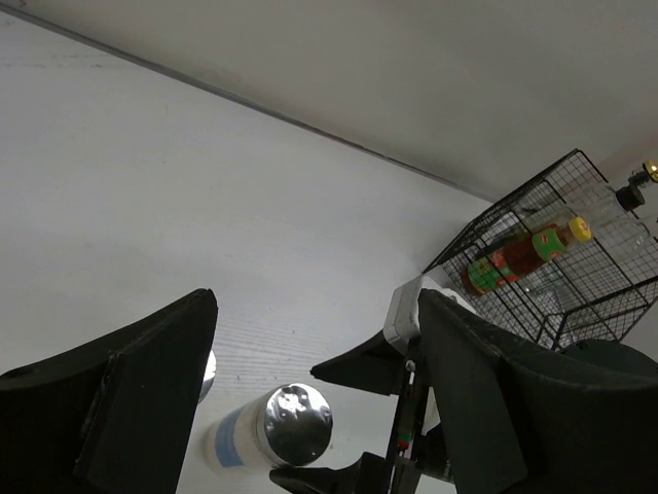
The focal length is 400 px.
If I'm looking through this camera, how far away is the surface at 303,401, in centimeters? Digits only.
30
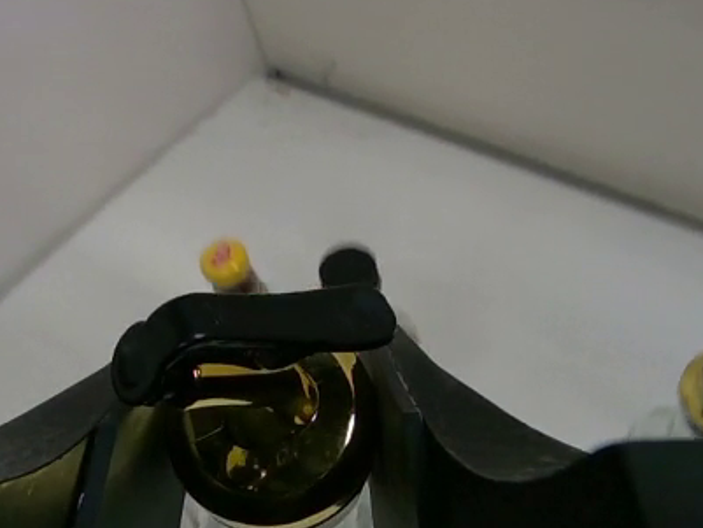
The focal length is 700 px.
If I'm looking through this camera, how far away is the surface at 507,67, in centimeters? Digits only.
68
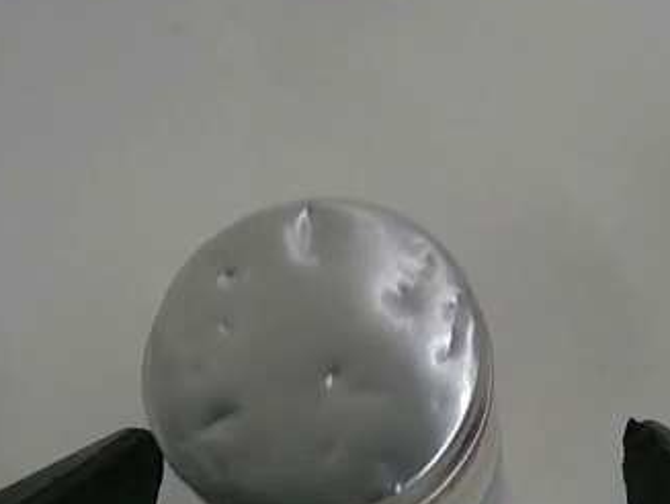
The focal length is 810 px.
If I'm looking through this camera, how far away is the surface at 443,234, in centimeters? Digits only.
30
